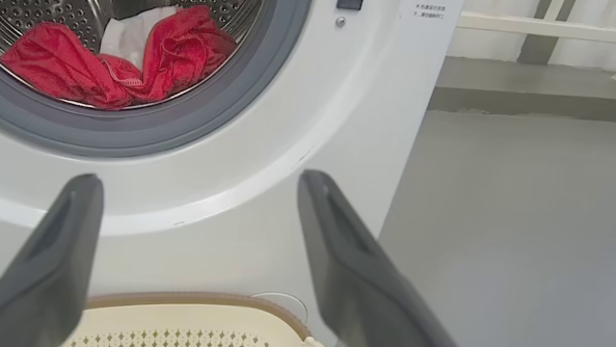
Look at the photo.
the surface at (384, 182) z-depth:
51.2 cm
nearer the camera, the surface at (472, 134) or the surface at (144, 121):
The surface at (144, 121)
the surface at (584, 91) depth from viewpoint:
147.3 cm
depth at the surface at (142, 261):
48.4 cm
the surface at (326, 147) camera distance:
46.4 cm
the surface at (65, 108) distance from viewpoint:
42.3 cm
